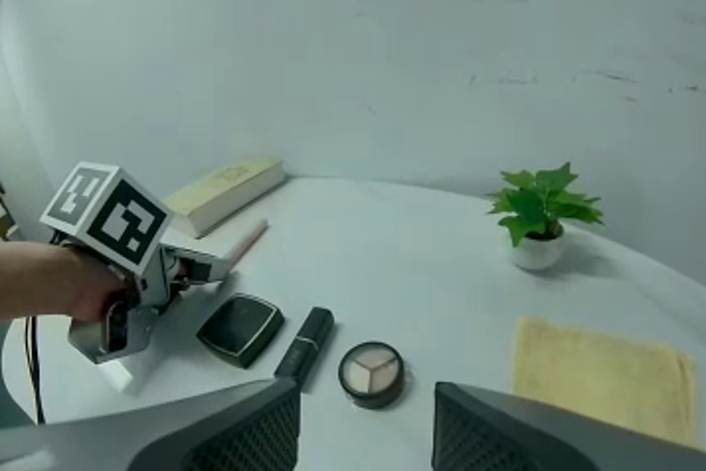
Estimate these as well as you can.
would the round compact at (x=368, y=371) be more than 3 cm across
A. Yes
B. No
A. Yes
Tell me the distance from the viewpoint to the round compact at (x=368, y=371).
A. 21.6 cm
B. 10.2 cm
A. 21.6 cm
How far from the square black gold-edged compact at (x=242, y=325) is the round compact at (x=368, y=371)?
A. 3.2 cm
B. 12.9 cm
C. 6.4 cm
B. 12.9 cm
Depth to the square black gold-edged compact at (x=242, y=325), please.
A. 6.7 cm
B. 16.6 cm
C. 26.2 cm
D. 10.6 cm
C. 26.2 cm
